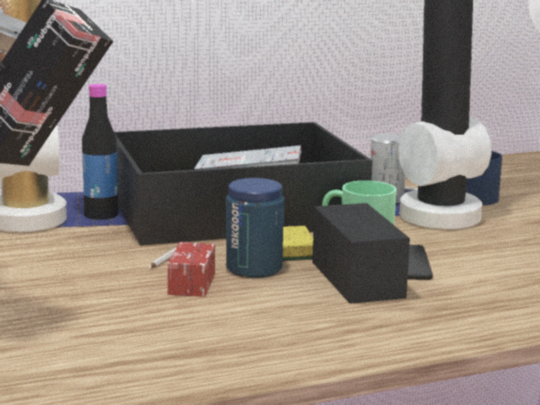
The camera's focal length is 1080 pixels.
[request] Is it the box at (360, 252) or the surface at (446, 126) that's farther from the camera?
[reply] The surface at (446, 126)
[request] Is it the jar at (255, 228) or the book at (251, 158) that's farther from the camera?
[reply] The book
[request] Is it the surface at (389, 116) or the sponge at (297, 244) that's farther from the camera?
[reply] The surface at (389, 116)
